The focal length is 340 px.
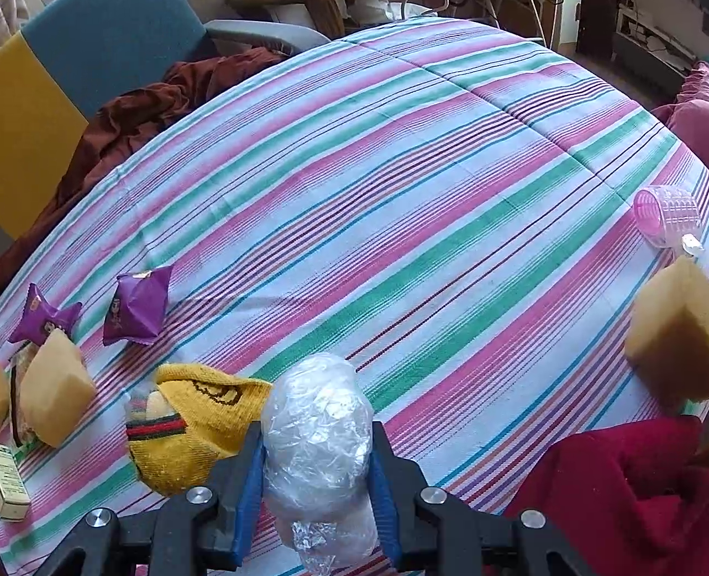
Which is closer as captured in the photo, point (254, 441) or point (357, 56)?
point (254, 441)

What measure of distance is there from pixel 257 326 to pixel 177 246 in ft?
0.36

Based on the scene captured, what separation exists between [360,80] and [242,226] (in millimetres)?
212

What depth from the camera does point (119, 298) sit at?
7.15 inches

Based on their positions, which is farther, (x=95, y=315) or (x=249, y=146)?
(x=249, y=146)

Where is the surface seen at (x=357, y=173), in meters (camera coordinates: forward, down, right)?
(0.240, -0.084, 0.004)

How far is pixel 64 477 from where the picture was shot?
0.15 m

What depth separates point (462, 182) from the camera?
8.73 inches

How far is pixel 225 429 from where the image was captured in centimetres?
13.3

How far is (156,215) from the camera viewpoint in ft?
0.85

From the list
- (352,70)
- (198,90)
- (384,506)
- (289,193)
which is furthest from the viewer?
(198,90)

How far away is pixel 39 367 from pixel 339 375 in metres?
0.23

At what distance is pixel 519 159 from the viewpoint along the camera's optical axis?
229mm

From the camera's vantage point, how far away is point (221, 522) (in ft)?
0.19

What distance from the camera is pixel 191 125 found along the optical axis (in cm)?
32.7

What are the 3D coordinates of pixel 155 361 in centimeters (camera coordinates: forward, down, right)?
(19.0, 4.5, -13.0)

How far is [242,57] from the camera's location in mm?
451

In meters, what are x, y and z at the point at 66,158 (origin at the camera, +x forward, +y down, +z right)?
(0.585, -0.371, -0.703)

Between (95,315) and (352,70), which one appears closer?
(95,315)

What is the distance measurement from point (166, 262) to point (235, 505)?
217 mm

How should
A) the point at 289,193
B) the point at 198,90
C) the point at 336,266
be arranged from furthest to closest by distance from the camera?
1. the point at 198,90
2. the point at 289,193
3. the point at 336,266

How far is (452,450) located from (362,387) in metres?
0.06

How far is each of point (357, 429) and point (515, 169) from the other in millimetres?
218
